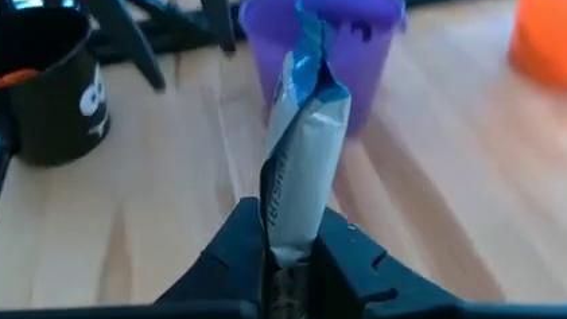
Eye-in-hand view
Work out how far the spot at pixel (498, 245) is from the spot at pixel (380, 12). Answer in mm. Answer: The distance is about 233 millimeters.
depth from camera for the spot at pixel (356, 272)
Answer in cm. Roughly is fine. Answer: 7 centimeters.
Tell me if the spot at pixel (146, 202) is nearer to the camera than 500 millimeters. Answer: Yes
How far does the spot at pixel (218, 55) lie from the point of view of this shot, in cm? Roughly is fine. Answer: 56 centimeters or so.
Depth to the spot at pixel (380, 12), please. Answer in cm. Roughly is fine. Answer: 43 centimeters, roughly.
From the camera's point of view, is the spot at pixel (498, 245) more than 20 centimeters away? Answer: Yes
